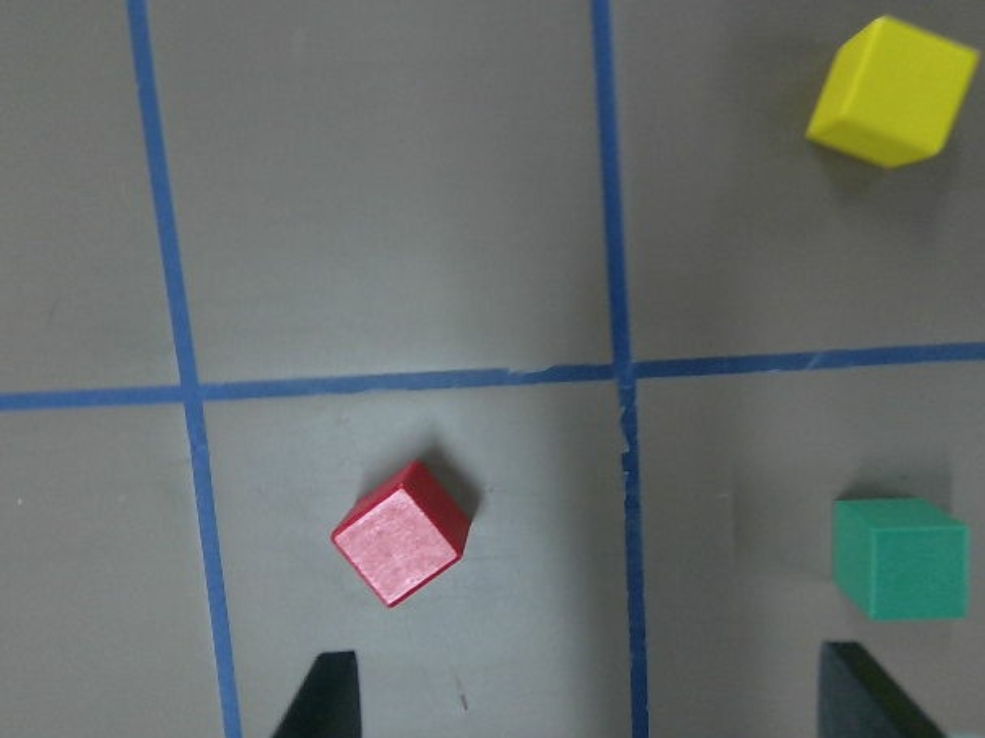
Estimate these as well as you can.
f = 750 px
**Question:** How far apart sideways are the gripper tips and the green cube, and in what direction?
**Answer:** 174 mm right

**Question:** From the tips of the fingers, how far forward along the approach axis is the green cube?
**Answer:** roughly 213 mm

